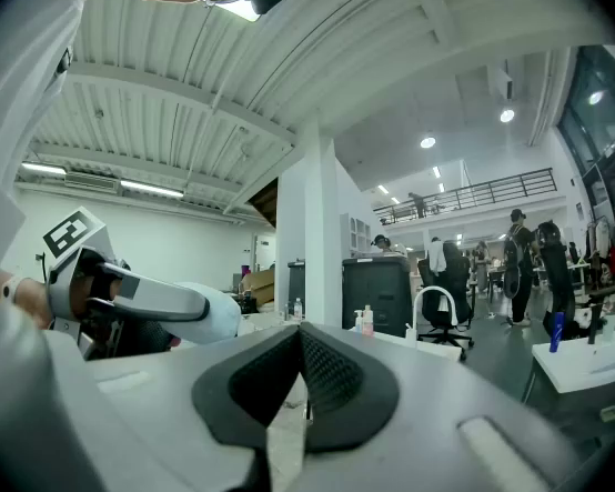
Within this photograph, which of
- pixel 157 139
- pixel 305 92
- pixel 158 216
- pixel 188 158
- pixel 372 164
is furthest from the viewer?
pixel 372 164

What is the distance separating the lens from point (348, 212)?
2.880 m

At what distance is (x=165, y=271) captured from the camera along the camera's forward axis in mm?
3213

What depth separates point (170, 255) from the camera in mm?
3324

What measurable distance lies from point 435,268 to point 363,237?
5.961ft

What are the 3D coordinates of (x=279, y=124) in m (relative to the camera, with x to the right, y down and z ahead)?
(-0.327, -1.445, 1.719)

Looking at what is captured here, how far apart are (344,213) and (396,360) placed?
2920 mm

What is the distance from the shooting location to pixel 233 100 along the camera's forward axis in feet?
4.313

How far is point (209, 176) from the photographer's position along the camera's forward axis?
8.690 ft

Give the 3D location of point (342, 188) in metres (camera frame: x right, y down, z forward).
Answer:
(0.719, -1.173, 3.287)

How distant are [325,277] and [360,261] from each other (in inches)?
12.27

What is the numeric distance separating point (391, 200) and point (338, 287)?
256.42 inches

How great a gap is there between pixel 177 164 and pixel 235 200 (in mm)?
1327

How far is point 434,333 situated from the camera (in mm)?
1556

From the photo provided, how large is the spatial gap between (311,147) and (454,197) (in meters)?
5.927

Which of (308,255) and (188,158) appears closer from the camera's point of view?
(308,255)

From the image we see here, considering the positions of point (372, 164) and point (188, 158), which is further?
point (372, 164)

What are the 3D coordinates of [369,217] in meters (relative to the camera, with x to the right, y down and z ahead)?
(1.451, -0.672, 3.807)

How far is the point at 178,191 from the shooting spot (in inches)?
98.93

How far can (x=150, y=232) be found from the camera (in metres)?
3.028

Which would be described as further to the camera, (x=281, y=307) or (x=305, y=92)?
(x=281, y=307)

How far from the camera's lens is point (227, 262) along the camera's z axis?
4246 mm

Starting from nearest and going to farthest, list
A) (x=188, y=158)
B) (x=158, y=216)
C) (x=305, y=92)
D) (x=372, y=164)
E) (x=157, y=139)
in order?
1. (x=305, y=92)
2. (x=157, y=139)
3. (x=188, y=158)
4. (x=158, y=216)
5. (x=372, y=164)
